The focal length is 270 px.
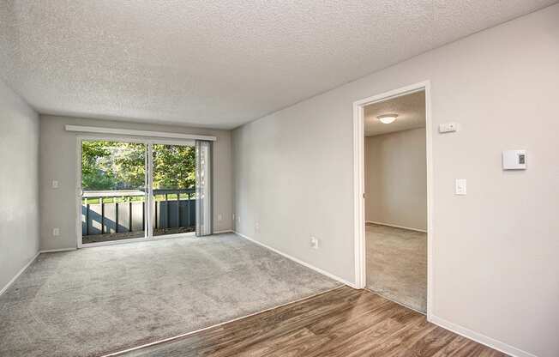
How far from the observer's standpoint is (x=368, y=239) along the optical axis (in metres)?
5.36

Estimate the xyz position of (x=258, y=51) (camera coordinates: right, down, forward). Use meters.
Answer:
(-0.18, -1.10, 2.32)

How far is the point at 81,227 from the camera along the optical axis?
4.80m

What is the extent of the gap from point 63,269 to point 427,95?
15.8ft

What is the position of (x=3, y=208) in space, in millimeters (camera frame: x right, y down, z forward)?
(-2979, 319, 2887)

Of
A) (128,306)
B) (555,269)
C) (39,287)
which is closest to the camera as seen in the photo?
(555,269)

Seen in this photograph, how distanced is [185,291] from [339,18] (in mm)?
2937

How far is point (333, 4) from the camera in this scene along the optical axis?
1.69 m

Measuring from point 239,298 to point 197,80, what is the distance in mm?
2388

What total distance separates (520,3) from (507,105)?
0.62 m

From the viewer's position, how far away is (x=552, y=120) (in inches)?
66.7

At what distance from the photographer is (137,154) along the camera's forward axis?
5.26 metres

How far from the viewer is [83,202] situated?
4859 millimetres

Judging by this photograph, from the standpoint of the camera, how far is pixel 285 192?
13.9ft

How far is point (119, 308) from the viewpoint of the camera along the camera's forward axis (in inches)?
99.7

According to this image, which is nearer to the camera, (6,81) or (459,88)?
(459,88)

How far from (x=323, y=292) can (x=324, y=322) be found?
0.61m

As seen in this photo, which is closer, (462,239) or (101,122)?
(462,239)

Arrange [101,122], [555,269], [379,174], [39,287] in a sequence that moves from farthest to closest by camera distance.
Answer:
[379,174] → [101,122] → [39,287] → [555,269]

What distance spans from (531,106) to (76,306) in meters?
4.07

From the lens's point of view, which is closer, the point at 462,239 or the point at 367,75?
the point at 462,239

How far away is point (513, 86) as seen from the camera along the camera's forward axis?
1847 millimetres

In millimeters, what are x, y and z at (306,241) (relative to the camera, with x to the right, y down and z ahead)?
(379, 884, 3760)
